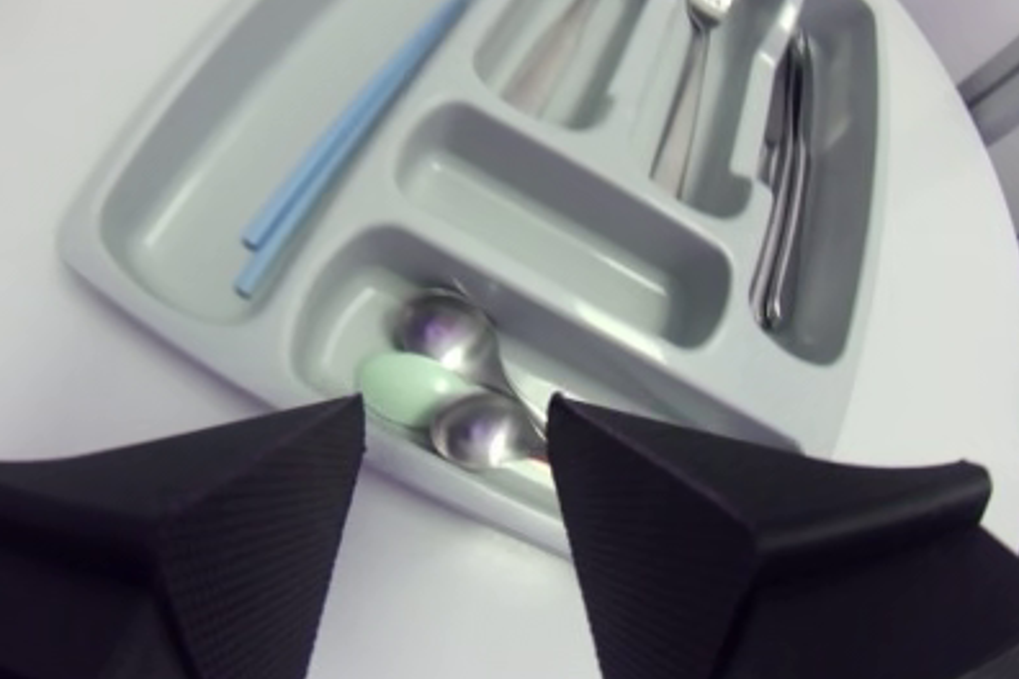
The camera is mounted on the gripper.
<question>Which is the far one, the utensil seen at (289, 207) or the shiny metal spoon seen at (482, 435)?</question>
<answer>the utensil</answer>
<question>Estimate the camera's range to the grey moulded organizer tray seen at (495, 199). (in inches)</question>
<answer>8.7in</answer>
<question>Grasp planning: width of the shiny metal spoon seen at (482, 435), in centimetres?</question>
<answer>3.3cm</answer>
